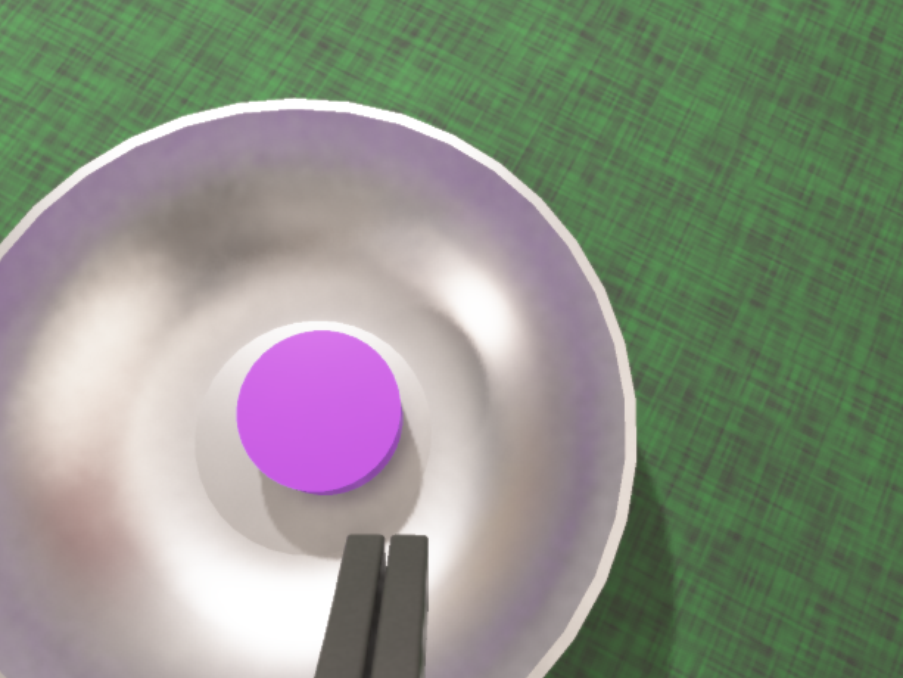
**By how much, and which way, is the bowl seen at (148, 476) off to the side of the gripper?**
The left/right displacement of the bowl relative to the tool tip is 8.6 centimetres to the left.

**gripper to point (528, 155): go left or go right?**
The side of the gripper that point (528, 155) is on is the right.

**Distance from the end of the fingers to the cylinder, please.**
Right now, the cylinder is 10.7 centimetres from the gripper tips.

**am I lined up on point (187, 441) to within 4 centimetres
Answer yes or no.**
No.

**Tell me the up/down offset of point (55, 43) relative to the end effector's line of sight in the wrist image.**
To line the gripper up with point (55, 43) in its own frame, it must move 8.1 centimetres up.

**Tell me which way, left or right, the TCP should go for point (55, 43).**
To line up with point (55, 43), the gripper must shift left.

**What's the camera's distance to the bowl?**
From the viewpoint of this photo, the bowl is 22.9 centimetres away.

